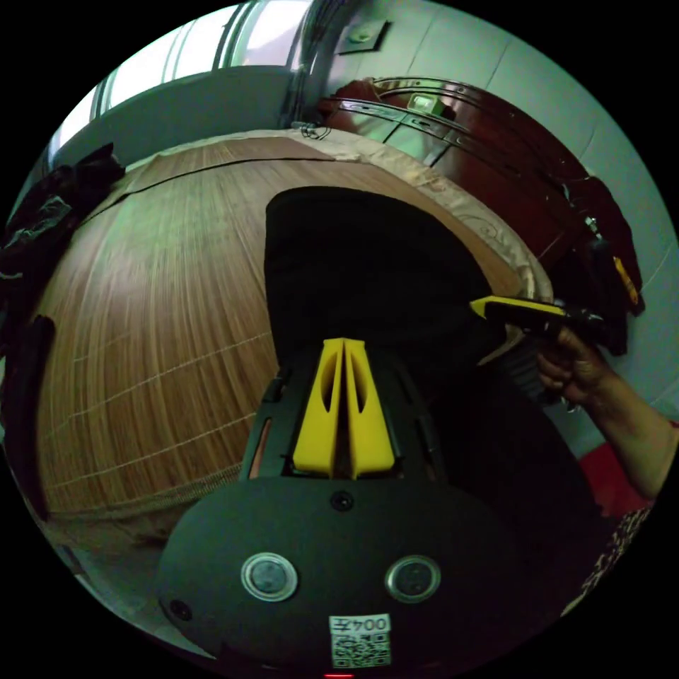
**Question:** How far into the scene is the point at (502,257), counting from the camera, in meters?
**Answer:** approx. 0.467 meters

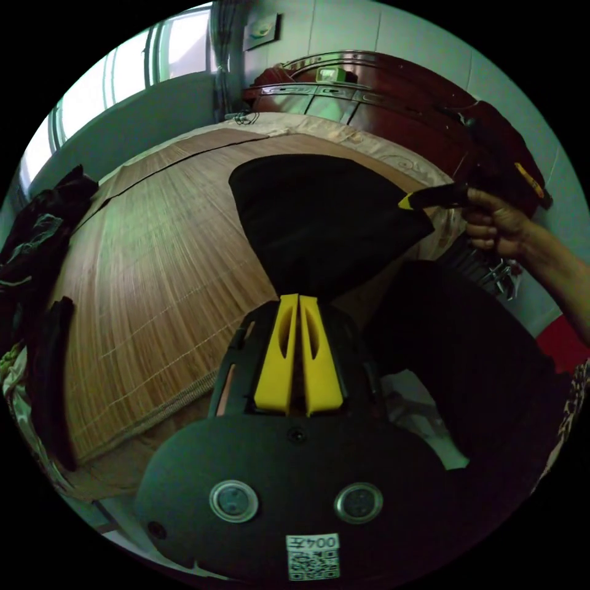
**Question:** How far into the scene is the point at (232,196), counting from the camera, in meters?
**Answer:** approx. 0.315 meters

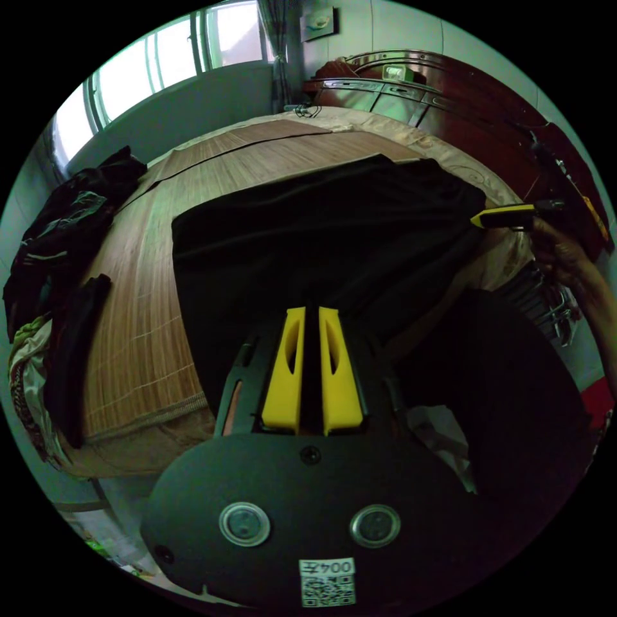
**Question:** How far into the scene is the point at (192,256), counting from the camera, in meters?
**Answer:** approx. 0.212 meters

